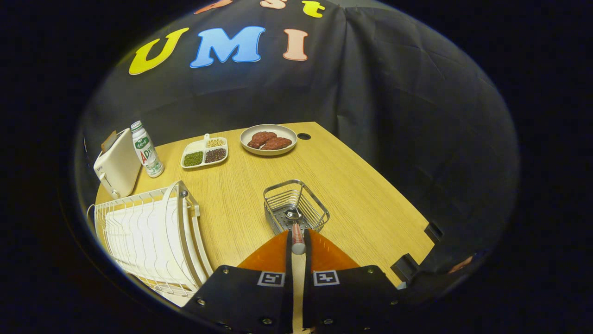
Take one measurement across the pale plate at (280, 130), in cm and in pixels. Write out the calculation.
True size ≈ 20.4 cm
Edge pixels: (240, 140), (297, 140)
Size in the image = 297 − 240 = 57 px
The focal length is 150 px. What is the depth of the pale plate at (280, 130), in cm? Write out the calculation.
Depth = focal length × true size ÷ size in the image = 150 × 20.4 ÷ 57 = 53.7 cm
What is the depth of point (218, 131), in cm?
68.5
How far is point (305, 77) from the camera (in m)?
0.706
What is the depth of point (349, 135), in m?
0.928
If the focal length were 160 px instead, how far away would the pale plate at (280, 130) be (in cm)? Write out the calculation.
Depth = focal length × true size ÷ size in the image = 160 × 20.4 ÷ 57 = 57.3 cm
